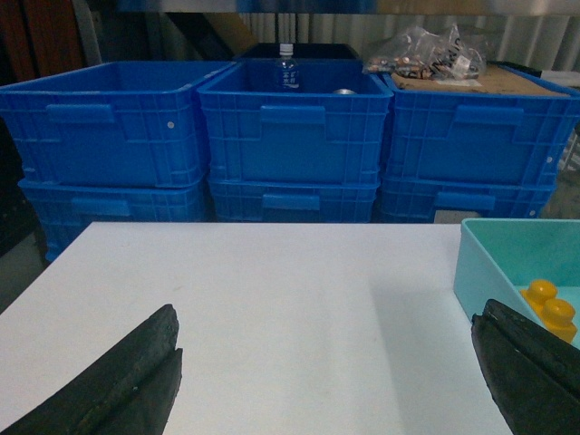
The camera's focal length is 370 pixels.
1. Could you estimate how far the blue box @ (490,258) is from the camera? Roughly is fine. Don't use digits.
three hundred seventy-one millimetres
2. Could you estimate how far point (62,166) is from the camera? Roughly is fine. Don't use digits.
six hundred fifteen millimetres
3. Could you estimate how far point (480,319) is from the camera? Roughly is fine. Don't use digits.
one hundred two millimetres
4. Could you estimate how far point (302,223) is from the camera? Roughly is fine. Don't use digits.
six hundred thirty-six millimetres
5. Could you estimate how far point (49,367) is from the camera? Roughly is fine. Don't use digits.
three hundred seventy-nine millimetres
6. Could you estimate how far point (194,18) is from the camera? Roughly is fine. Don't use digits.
one thousand two hundred eighty-one millimetres
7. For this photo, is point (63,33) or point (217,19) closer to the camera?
point (63,33)
